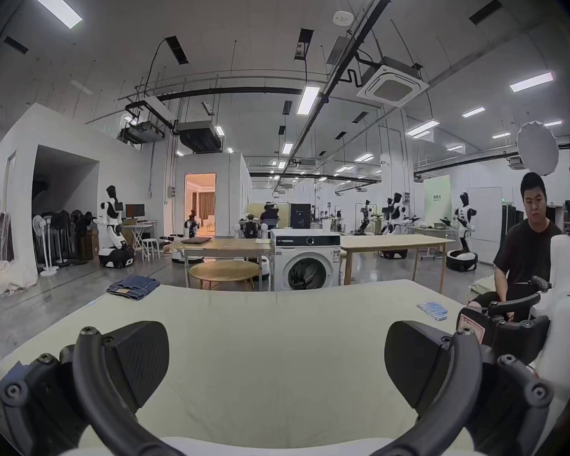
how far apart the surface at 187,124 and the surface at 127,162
2.10 metres.

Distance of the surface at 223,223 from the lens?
6.25 metres.

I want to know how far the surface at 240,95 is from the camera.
5.64 metres.

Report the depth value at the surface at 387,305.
0.87 metres.

